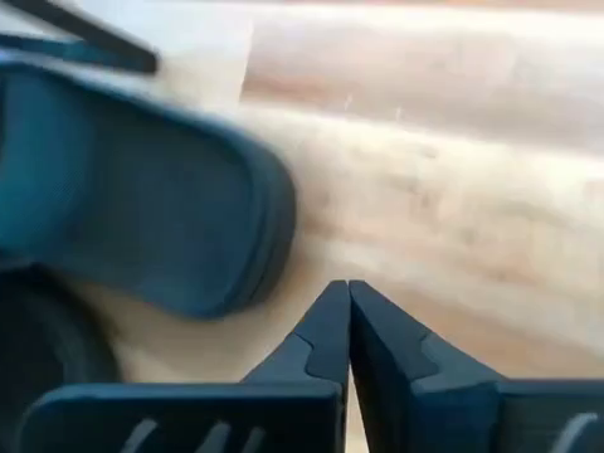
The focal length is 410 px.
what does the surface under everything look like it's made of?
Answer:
wood, or something wood-look
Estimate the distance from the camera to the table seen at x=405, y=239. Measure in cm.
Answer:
about 14.8 cm
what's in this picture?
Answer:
a blurry close-up of a dark gripper over a light surface with wood-like grain, with a dark bluish rounded object and another dark round-edged thing on the left.
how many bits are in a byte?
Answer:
eight
